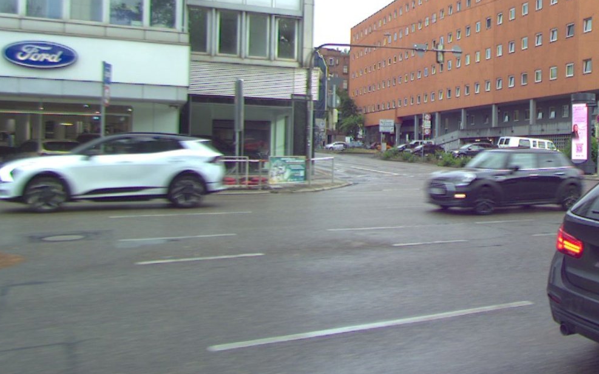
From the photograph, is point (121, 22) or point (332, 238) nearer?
point (332, 238)

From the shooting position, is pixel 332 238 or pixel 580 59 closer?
pixel 332 238

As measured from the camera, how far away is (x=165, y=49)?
22.2 m

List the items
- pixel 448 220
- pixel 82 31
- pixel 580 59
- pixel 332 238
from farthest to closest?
pixel 580 59 > pixel 82 31 > pixel 448 220 > pixel 332 238

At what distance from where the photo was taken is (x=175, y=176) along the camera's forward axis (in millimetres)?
14017

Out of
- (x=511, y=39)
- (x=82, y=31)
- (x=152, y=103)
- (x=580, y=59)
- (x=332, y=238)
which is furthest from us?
(x=511, y=39)

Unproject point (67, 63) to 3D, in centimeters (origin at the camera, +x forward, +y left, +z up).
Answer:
(2161, 759, 402)

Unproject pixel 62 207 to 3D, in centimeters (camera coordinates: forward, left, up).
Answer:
(1344, 470, -35)

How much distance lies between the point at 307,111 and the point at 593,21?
130 feet

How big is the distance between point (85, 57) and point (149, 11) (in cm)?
267

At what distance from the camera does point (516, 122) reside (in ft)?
214

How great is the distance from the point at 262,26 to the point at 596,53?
3868cm

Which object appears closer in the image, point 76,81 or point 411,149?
point 76,81

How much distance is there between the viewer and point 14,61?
69.9 feet

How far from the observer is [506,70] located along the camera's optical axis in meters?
68.2

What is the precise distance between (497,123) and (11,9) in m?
56.7

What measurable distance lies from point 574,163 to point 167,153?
11609 mm

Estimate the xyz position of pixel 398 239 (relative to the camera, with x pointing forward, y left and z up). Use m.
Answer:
(8.57, -1.42, -0.74)

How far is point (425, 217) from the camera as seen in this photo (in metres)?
11.2

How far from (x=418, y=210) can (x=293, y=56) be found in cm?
1637

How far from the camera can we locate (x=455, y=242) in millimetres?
8347

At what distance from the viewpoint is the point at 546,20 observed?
59951 mm

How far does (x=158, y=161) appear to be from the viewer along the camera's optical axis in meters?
13.9
